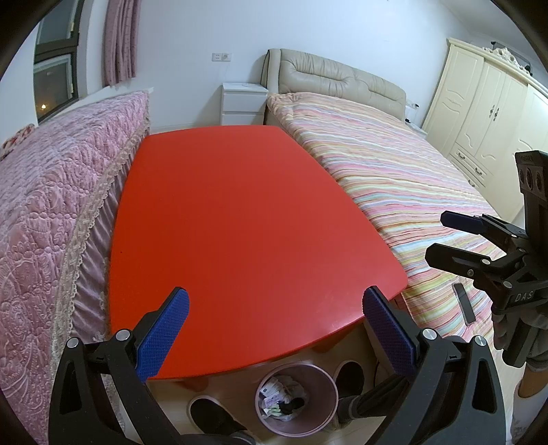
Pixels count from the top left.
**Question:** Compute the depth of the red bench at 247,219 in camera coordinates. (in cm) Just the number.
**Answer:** 39.3

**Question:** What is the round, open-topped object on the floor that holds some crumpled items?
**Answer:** It is a small waste bin.

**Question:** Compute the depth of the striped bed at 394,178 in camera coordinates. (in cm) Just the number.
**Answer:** 78.2

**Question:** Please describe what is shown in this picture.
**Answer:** The picture shows a bedroom with a long red-orange surface between two covered beds, a small bin on the floor, a pale wardrobe, and black gripper hardware in the foreground.

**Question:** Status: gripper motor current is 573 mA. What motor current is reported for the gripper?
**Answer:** The reported gripper motor current is 573 mA.

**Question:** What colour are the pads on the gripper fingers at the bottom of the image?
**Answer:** The pads are blue.

